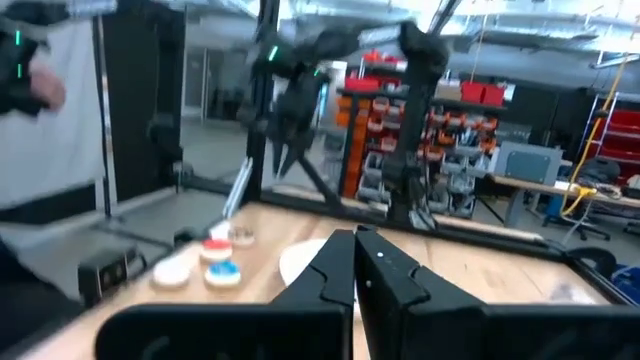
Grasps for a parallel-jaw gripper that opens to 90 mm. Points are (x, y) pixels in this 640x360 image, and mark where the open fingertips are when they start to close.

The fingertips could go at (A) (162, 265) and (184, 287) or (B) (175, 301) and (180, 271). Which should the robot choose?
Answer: A

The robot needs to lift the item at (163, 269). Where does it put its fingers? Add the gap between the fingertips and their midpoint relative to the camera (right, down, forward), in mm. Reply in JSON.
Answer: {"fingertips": [[152, 268], [195, 283]], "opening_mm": 74, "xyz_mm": [-202, 129, 442]}

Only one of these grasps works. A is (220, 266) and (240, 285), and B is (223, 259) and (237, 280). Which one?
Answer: A

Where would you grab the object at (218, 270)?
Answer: [[197, 277], [247, 277]]

